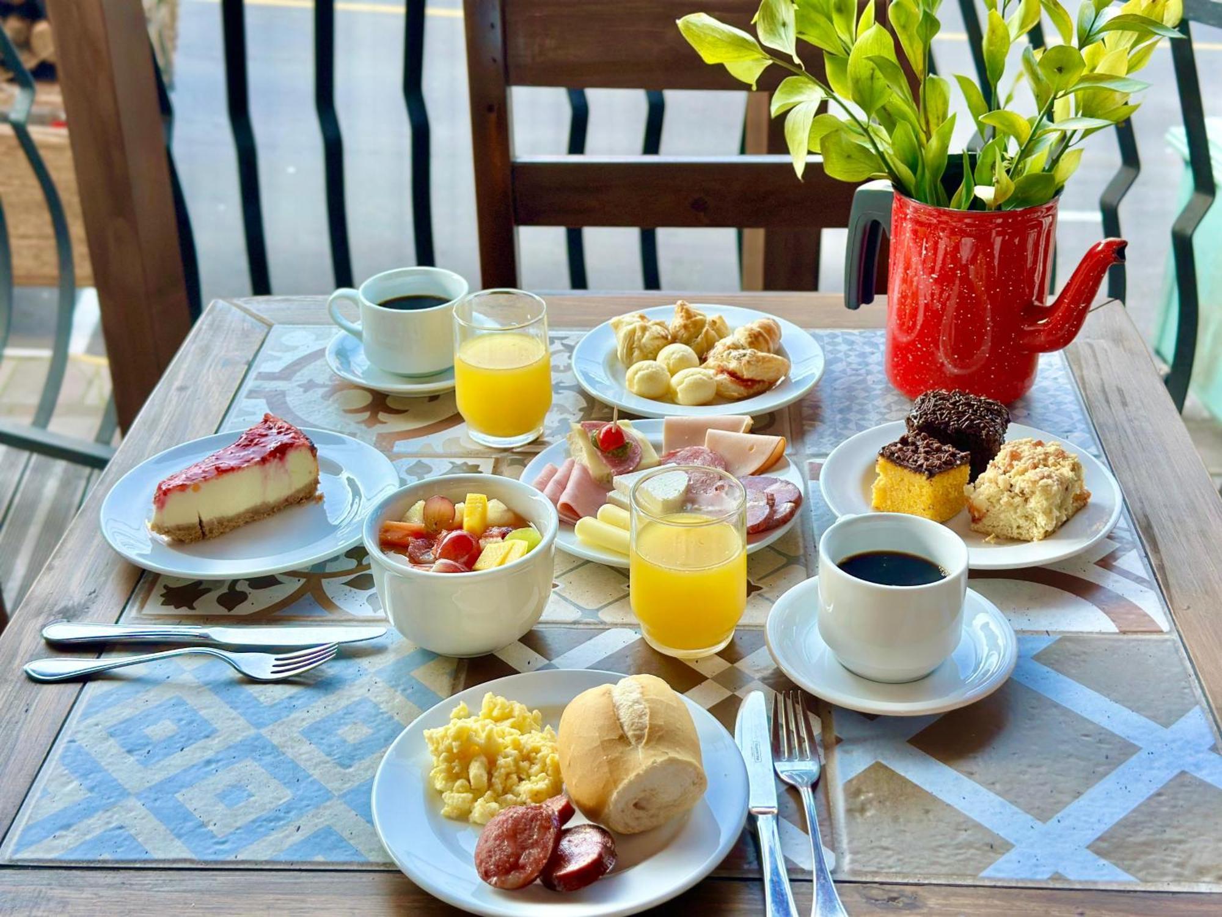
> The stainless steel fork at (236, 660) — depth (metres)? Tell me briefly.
1.14 m from the camera.
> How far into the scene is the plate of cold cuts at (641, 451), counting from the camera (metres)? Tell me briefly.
Close to 1.31 m.
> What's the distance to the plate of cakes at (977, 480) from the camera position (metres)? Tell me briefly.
Its depth is about 1.26 m.
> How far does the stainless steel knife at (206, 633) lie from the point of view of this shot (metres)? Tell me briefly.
It's 1.16 m away.
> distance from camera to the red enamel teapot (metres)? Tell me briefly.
I'd estimate 1.37 m.
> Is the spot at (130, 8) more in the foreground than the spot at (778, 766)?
No.
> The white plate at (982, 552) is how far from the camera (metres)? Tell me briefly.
Somewhere near 1.22 m.
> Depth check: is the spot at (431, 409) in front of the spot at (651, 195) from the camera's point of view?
Yes.
